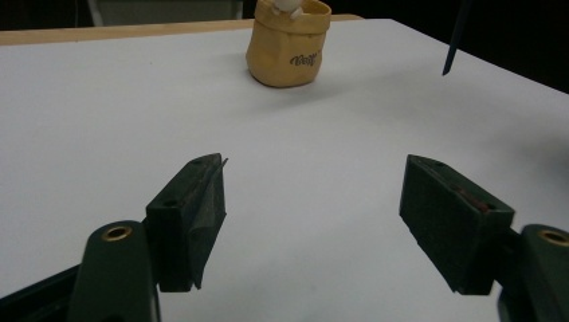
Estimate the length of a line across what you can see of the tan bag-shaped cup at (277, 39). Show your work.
Real span: about 7.4 cm
Edge pixels: (253, 34), (321, 48)
Span in pixels = sqrt((321 - 253)^2 + (48 - 34)^2) = 69 px
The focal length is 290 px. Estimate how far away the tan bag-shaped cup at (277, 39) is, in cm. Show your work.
Distance = focal length * real span / span in pixels = 290 * 7.4 / 69 = 31.1 cm
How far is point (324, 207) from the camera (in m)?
0.205
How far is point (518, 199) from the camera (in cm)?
24.8
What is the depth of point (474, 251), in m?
0.069
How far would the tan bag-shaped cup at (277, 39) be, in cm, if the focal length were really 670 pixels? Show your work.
Distance = focal length * real span / span in pixels = 670 * 7.4 / 69 = 71.9 cm
